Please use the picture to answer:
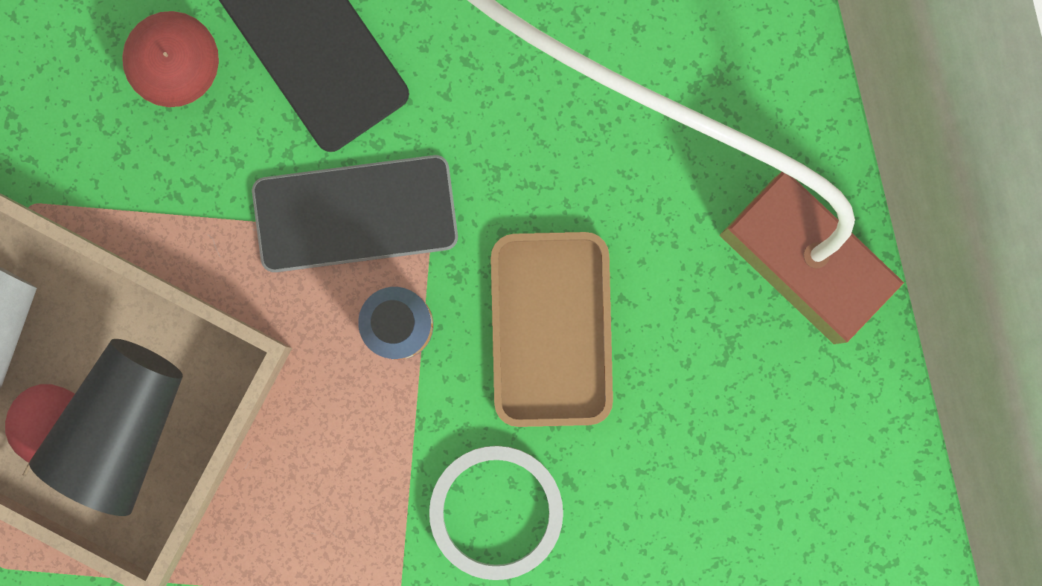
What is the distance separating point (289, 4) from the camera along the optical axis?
2607mm

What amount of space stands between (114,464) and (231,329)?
12.9 cm

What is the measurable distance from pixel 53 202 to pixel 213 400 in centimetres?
18.4

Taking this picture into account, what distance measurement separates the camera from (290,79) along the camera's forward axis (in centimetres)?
260.6

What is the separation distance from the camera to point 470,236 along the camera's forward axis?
261.1 cm

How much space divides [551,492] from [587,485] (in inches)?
1.42

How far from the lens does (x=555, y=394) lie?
8.547ft

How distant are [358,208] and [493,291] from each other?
11.4 centimetres

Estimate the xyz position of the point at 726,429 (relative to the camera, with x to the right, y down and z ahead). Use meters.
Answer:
(0.148, 0.098, 2.608)

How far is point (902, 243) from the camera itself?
10.172 feet

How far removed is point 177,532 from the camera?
2.53 meters

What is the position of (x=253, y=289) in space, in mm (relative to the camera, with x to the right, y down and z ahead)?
(-193, -2, 2608)

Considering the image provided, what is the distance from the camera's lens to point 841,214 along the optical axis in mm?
2345

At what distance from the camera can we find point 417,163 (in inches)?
102.44

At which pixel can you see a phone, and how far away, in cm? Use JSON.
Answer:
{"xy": [354, 213], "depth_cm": 260.1}
